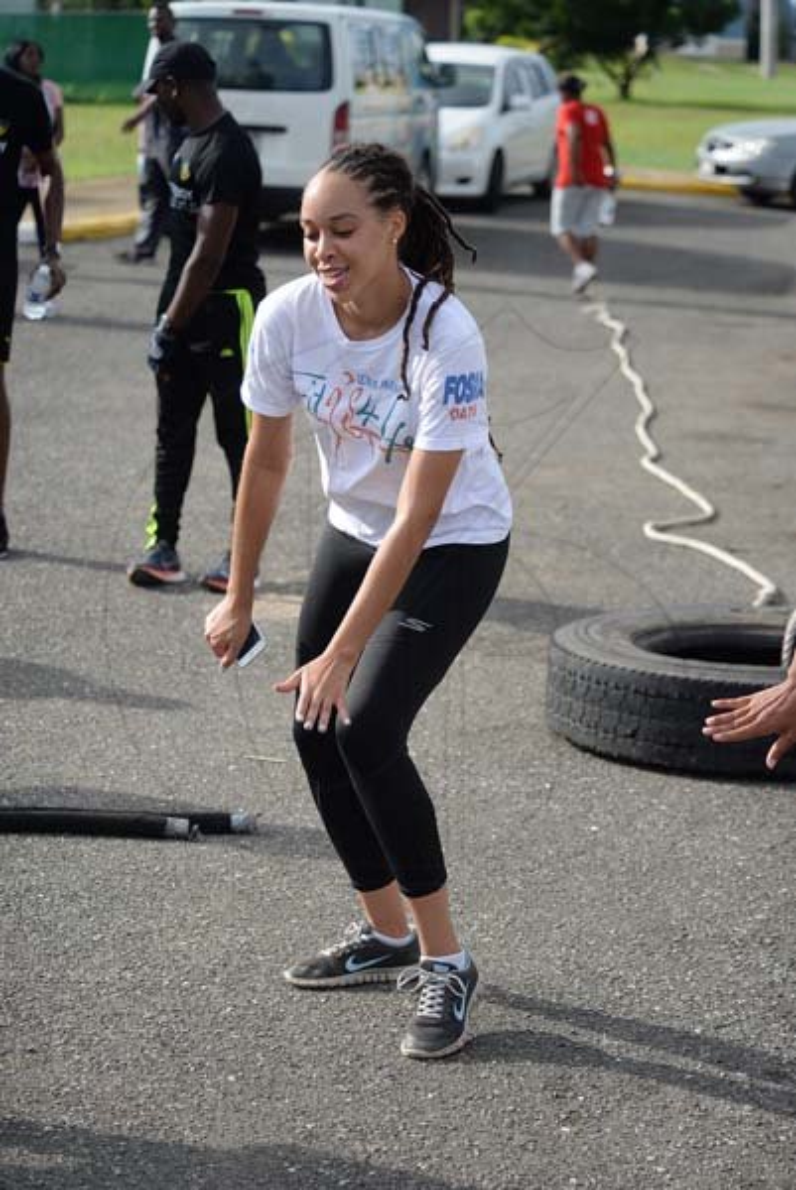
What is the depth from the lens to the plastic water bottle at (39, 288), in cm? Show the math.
Edges: (45, 263), (33, 321)
Actual size across the view ~ 23.6 cm
Size in the image = sqrt((45 - 33)**2 + (321 - 263)**2) = 59 px
Focal length ~ 2970 px
Depth = focal length * actual size / size in the image = 2970 * 23.6 / 59 = 1188.0 cm
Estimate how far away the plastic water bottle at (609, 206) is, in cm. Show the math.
Edges: (610, 190), (606, 228)
Actual size across the view ~ 32.3 cm
Size in the image = sqrt((610 - 606)**2 + (228 - 190)**2) = 38 px
Depth = focal length * actual size / size in the image = 2970 * 32.3 / 38 = 2524.5 cm
